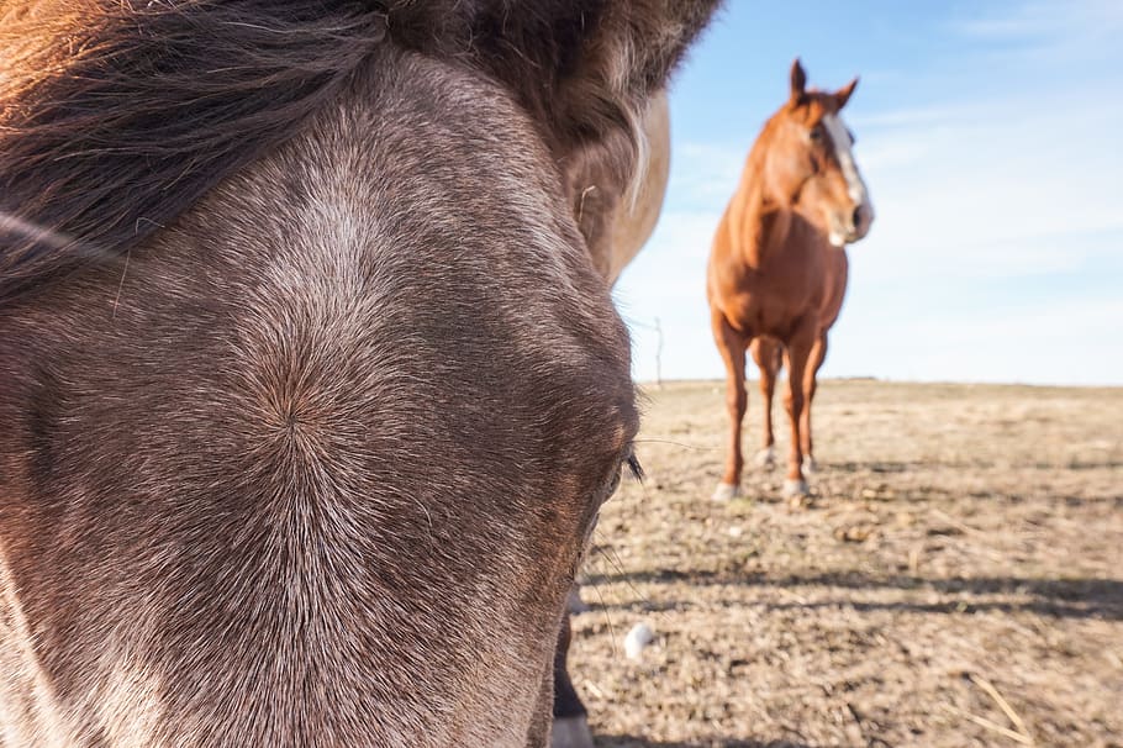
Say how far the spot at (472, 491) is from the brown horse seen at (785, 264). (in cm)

The distance is about 304.6 cm.

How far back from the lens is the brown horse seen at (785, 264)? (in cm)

It's about 393.2 cm away.

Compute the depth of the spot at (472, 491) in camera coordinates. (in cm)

Roughly 120.6 cm.

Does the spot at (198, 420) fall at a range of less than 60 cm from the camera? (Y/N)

N.

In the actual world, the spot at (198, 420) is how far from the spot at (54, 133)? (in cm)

~46.4 cm

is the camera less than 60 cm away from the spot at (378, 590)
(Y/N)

N.

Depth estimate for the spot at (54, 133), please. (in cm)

It's 119.9 cm away.

